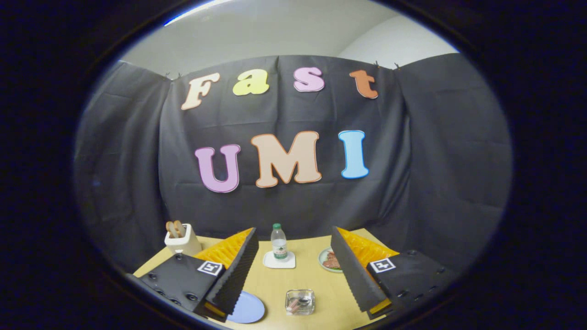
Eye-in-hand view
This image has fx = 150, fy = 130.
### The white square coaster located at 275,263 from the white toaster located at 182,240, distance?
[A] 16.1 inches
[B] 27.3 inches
[A] 16.1 inches

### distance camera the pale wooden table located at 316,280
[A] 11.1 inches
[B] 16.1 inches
[B] 16.1 inches

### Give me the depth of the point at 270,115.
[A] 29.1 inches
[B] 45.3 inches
[A] 29.1 inches

